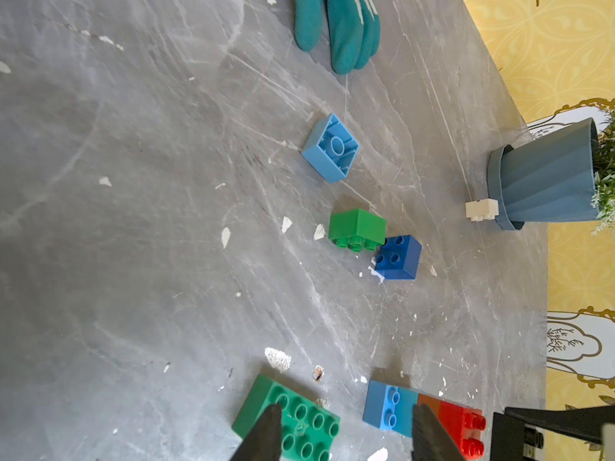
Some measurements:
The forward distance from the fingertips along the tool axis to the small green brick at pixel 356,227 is 0.133 m.
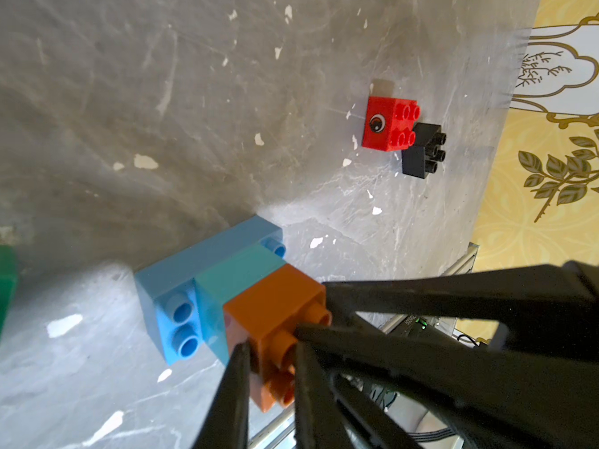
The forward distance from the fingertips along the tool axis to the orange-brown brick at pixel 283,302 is 0.013 m.
